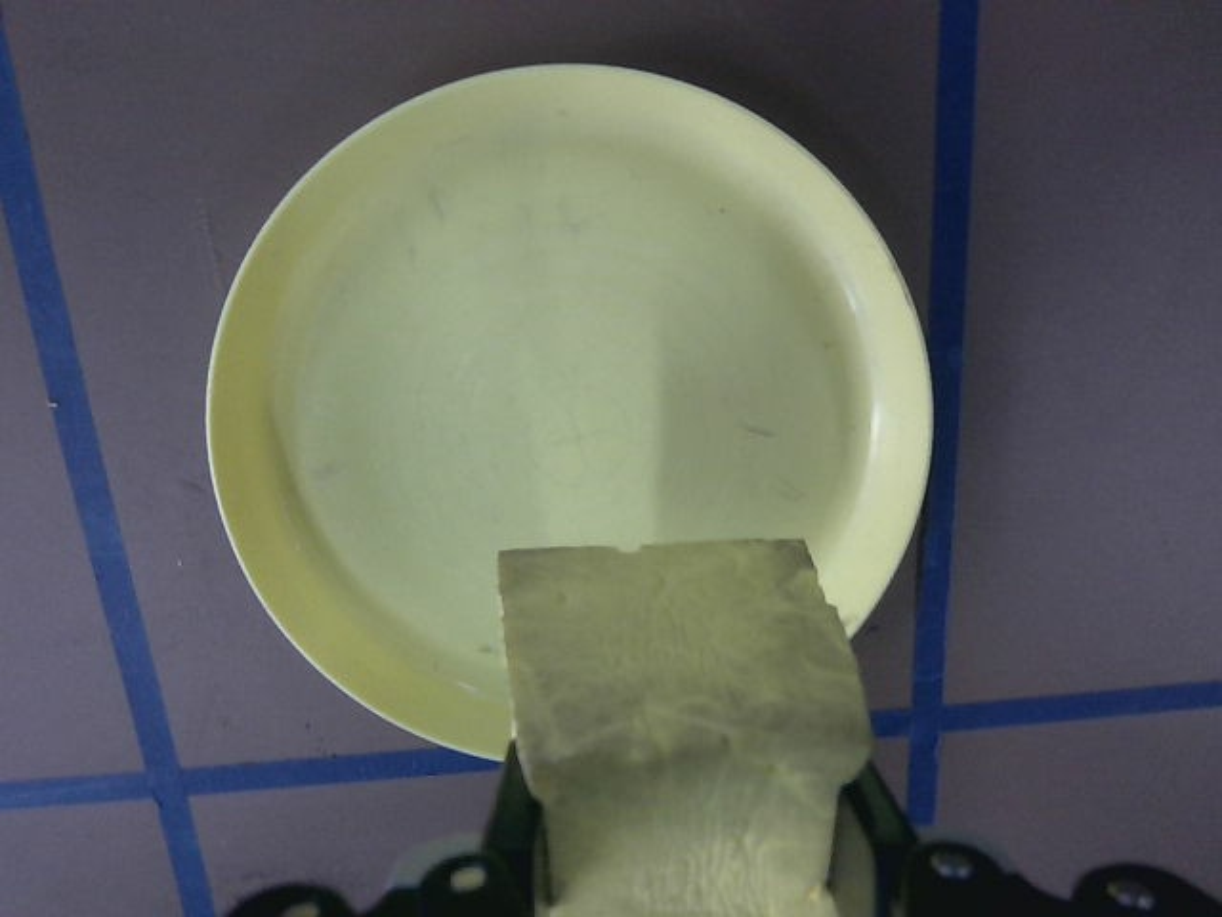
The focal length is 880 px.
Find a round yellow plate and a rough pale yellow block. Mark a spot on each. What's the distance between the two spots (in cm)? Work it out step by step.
Round yellow plate: pixel (384, 383), depth: about 23.5 cm
Rough pale yellow block: pixel (678, 709), depth: about 13.7 cm
Gap in the image plane: about 9.2 cm
Depth gap = 23.5 - 13.7 = 9.8 cm
Distance = sqrt(gap in the image plane^2 + depth gap^2) = sqrt(9.2^2 + 9.8^2) = 13.4 cm
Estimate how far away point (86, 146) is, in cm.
21.4
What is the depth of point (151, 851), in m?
0.28
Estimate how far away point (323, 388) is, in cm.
23.4
